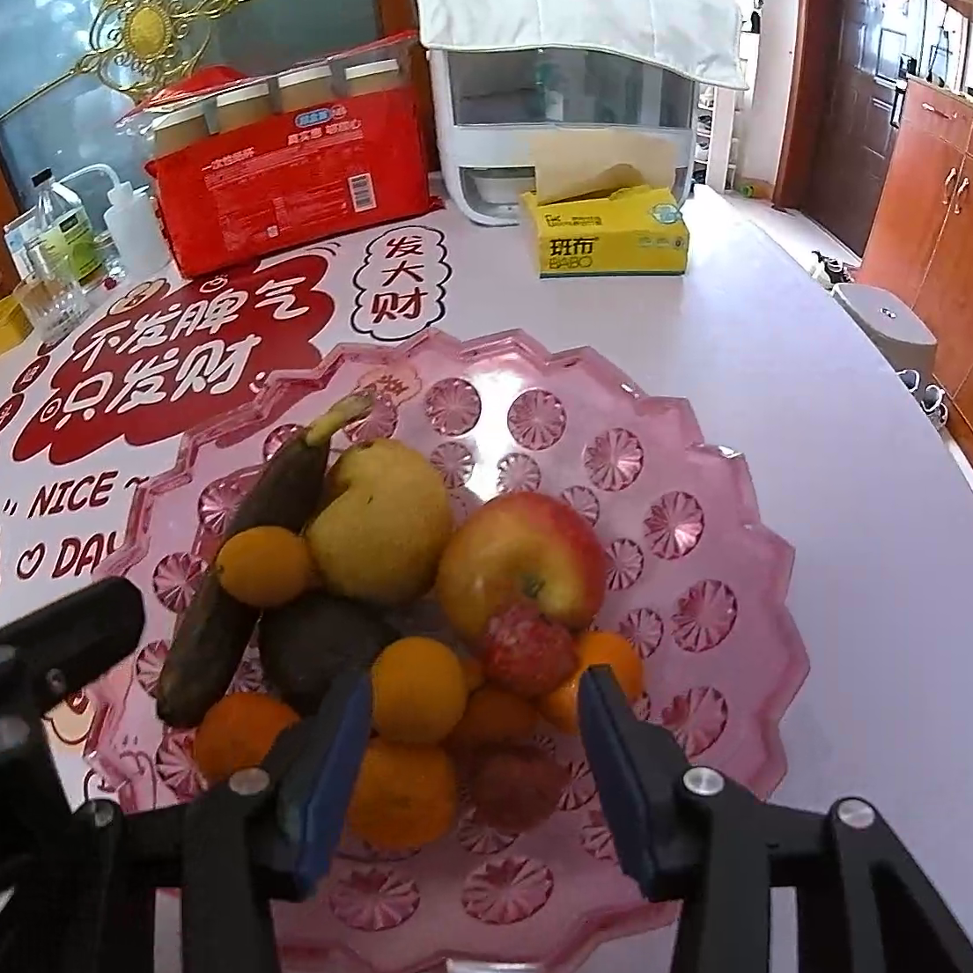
**Question:** How must the red apple seen at <523, 545> translate in the camera frame (left/right, up/down, forward/back) to arrive where the yellow pear seen at <381, 529> is?
**Answer:** Left by 5.2 centimetres / up by 0.6 centimetres / forward by 0.8 centimetres.

**Question:** I'm curious, is the yellow pear narrower than 2.4 centimetres? (Y/N)
**Answer:** N.

**Question:** Vertically in the frame, which direction is the pink plastic fruit tray seen at <483, 907> from the red apple: down or up?
**Answer:** Down.

